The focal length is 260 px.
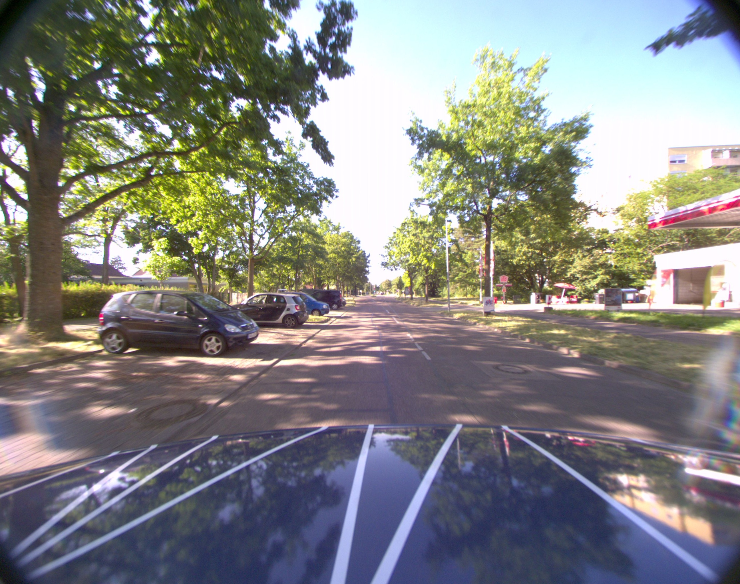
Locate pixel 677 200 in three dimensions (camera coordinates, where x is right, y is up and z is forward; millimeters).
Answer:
(38697, 11954, 32866)

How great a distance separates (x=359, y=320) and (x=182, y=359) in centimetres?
976

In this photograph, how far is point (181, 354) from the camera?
6333 mm

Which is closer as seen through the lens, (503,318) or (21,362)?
(21,362)

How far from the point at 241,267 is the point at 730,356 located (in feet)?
124

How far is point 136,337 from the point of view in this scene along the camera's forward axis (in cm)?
623

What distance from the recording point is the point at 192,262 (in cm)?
2804

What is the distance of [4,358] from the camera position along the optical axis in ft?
19.4

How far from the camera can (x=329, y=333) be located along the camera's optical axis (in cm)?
1081

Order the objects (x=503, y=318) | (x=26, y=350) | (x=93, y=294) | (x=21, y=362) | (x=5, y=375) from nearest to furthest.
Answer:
1. (x=5, y=375)
2. (x=21, y=362)
3. (x=26, y=350)
4. (x=503, y=318)
5. (x=93, y=294)

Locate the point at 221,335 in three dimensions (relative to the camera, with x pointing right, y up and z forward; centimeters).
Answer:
(-365, -100, 633)

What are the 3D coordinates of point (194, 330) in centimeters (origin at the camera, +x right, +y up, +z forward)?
(-426, -84, 625)

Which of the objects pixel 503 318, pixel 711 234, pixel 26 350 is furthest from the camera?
pixel 711 234

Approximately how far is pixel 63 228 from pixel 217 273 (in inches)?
925

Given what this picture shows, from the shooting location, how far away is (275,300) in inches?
461

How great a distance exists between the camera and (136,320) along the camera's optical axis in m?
6.27

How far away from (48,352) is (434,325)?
40.8ft

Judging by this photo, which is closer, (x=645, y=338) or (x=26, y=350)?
(x=26, y=350)

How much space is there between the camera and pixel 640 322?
11.6 metres

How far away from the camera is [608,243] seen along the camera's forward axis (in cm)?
3033

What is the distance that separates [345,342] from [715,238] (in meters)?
37.5

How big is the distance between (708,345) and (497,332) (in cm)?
562

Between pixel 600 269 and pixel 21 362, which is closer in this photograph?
pixel 21 362
